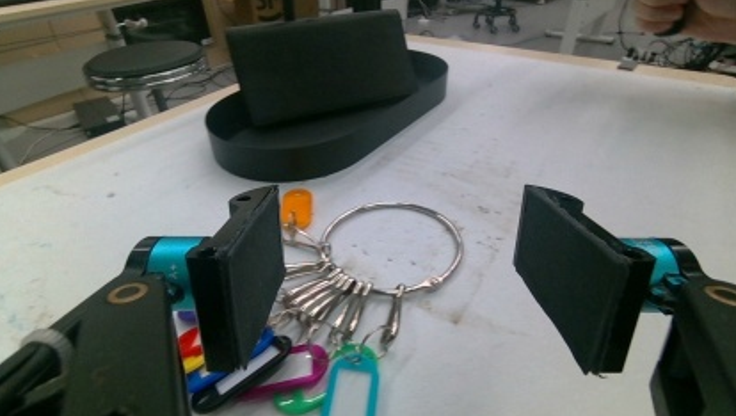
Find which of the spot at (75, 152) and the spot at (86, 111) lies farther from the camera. The spot at (86, 111).
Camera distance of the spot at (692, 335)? Roughly 61 millimetres.
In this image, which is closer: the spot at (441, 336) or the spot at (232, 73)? The spot at (441, 336).
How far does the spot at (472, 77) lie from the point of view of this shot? Roughly 492 millimetres.
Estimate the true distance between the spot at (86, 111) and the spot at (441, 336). Roughly 2352 millimetres.
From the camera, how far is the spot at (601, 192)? Roughly 285 millimetres.
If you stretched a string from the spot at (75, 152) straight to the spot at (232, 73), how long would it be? Roughly 2392 millimetres.
